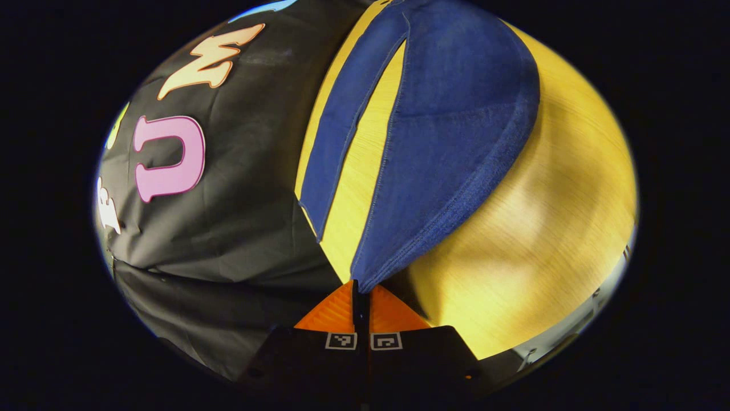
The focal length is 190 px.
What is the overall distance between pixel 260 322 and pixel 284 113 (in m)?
0.847

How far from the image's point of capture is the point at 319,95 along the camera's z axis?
19.64 inches

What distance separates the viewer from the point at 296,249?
0.801m

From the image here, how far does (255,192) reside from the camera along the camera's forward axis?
1.869 ft

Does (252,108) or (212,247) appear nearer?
(252,108)

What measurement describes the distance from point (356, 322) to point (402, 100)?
0.749 ft

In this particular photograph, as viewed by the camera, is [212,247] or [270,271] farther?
[270,271]

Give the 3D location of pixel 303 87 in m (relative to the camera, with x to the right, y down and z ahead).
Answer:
(-0.208, -0.470, 0.466)

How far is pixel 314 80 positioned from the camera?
1.541 ft

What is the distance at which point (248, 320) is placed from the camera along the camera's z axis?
1.476 ft

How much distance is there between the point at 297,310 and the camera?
593 mm

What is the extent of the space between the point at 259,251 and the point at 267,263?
0.286ft

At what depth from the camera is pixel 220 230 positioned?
0.531 metres

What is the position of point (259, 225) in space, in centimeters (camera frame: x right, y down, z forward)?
(-41.9, 7.6, 64.0)

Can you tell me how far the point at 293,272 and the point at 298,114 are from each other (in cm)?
77.6

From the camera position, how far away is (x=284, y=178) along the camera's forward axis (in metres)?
0.623

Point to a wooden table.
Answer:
(542, 228)
